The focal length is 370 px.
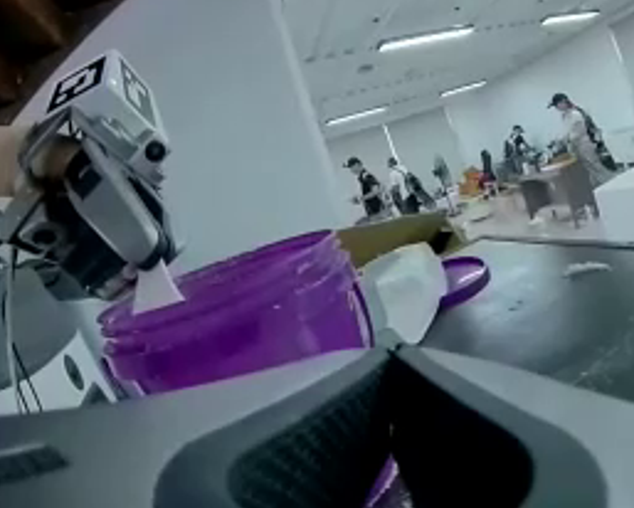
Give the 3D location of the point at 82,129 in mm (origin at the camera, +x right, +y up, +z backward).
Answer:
(-169, 79, -242)

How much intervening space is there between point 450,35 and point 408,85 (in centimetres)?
83.7

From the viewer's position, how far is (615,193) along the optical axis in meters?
2.313

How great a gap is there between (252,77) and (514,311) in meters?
1.530

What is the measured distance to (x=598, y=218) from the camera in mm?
3271

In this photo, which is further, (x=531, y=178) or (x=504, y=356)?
(x=531, y=178)

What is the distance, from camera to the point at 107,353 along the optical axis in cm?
21.2

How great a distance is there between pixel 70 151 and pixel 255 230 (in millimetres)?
1372

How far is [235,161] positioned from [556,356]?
148.2 centimetres

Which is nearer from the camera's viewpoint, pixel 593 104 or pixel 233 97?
pixel 233 97

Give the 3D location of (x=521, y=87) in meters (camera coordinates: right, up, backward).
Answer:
(2.529, 2.029, -3.833)

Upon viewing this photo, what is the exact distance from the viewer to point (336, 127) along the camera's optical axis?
4.243m

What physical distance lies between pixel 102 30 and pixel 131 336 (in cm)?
167.6

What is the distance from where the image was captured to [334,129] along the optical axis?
4.241 meters

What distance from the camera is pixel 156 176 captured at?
304 millimetres

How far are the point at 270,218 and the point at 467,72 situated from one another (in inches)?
144.24

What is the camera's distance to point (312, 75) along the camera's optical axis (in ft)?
12.377

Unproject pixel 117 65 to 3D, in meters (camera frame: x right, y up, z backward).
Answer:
(-0.167, 0.140, -0.266)

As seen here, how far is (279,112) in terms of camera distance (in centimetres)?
160.0

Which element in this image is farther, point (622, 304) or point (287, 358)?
point (622, 304)

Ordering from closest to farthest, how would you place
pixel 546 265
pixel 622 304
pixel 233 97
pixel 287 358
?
pixel 287 358 → pixel 622 304 → pixel 546 265 → pixel 233 97

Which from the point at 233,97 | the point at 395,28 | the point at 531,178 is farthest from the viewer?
the point at 531,178

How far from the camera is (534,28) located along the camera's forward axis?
3396 mm
